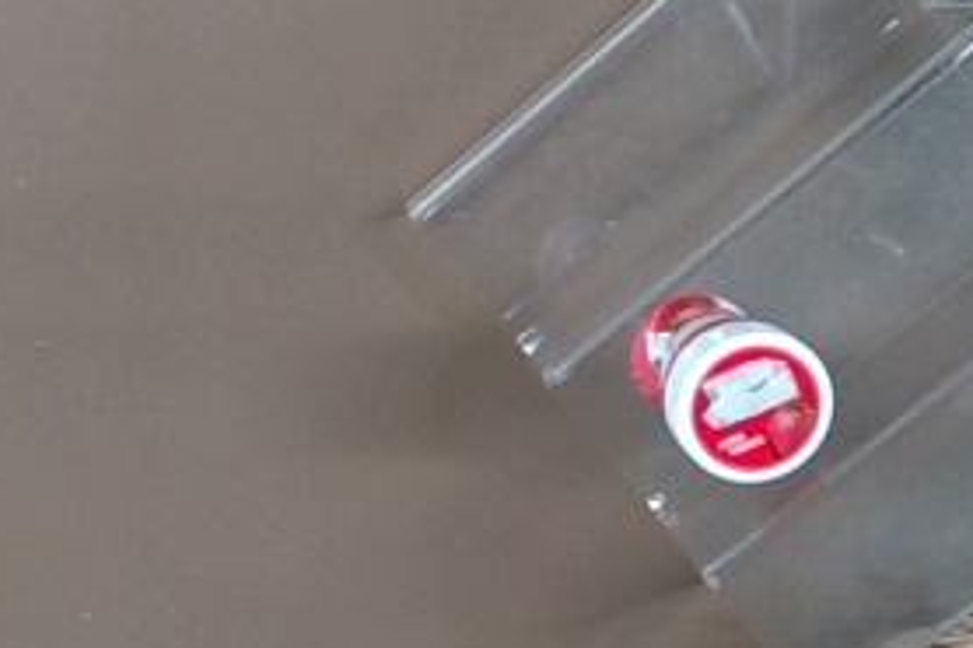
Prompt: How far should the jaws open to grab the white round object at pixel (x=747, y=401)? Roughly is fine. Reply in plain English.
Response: About 5 cm, judging by the image.

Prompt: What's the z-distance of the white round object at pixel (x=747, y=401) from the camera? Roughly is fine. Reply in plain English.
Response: I'd say 42 cm.

